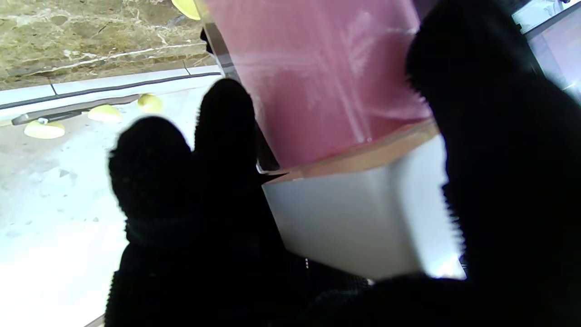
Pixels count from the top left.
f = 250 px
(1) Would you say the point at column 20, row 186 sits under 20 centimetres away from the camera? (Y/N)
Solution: N.
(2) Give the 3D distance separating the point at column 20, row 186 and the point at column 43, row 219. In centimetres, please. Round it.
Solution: 6 centimetres.
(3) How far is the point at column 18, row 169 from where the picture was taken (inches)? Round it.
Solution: 13 inches.
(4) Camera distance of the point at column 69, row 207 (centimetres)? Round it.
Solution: 34 centimetres.
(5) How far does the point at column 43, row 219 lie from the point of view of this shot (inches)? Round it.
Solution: 13 inches.
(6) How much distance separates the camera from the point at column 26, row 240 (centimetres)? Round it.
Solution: 31 centimetres.
